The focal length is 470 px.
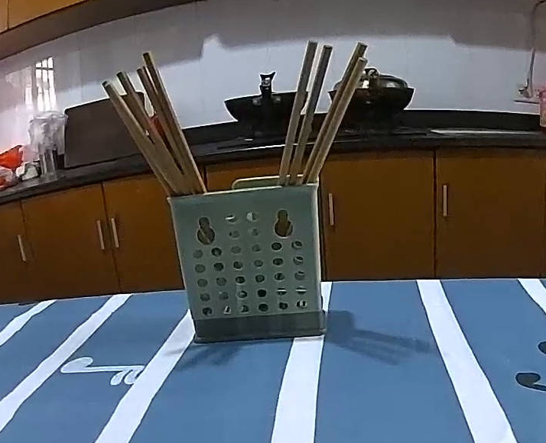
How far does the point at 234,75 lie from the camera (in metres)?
2.038

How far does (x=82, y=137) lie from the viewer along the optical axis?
2.086 metres

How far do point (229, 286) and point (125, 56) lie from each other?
1973 mm

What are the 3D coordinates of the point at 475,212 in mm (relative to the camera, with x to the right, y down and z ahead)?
(678, -50, 1498)

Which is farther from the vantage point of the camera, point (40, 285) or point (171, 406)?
point (40, 285)

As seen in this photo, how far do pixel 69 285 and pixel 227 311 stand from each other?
146.1 cm

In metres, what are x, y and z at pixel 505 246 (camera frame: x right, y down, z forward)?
(0.807, 0.061, 1.505)

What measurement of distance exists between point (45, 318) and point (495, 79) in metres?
2.026

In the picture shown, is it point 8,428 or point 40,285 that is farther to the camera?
point 40,285

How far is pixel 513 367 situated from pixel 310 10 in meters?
1.946

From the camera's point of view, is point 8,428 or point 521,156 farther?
point 521,156

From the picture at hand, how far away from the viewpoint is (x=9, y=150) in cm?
212.6

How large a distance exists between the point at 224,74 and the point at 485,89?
1.154m

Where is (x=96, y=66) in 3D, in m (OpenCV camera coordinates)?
(-0.858, -0.782, 2.088)

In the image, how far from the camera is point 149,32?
203.6 cm

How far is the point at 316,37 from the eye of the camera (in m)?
1.976

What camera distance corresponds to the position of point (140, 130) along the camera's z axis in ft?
1.241

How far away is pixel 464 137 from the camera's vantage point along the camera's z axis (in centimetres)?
144.9

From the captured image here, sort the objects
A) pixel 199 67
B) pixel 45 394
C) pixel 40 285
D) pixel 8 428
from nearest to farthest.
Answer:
pixel 8 428, pixel 45 394, pixel 40 285, pixel 199 67

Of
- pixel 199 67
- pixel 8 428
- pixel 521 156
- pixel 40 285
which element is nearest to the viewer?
pixel 8 428

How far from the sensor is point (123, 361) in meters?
0.416

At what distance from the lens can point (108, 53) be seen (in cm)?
207.1

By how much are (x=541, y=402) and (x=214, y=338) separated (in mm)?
297
